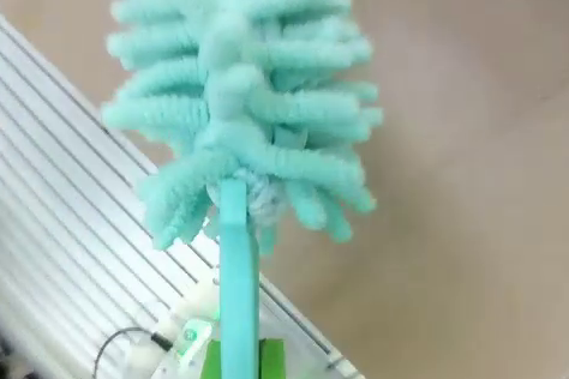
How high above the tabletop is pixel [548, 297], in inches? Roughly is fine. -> around 6 in
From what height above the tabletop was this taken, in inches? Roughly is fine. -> around 19 in
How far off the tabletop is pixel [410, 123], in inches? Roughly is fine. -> around 6 in
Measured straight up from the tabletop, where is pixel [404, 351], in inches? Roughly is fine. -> around 6 in
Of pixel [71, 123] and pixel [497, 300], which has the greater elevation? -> pixel [497, 300]
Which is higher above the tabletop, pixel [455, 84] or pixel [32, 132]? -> pixel [455, 84]
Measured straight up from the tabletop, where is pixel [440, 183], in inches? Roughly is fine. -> around 6 in
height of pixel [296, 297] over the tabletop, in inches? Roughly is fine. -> around 6 in
